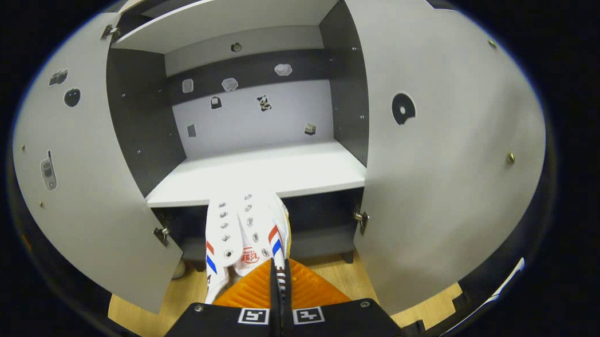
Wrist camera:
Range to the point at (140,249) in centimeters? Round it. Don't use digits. Twenty-three centimetres.
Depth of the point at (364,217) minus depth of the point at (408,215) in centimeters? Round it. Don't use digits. Fifteen centimetres.
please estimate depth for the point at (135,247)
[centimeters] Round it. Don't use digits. Twenty-two centimetres.
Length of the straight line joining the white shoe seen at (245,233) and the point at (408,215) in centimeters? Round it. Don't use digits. Twenty centimetres.
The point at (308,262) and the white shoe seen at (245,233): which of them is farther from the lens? The point at (308,262).
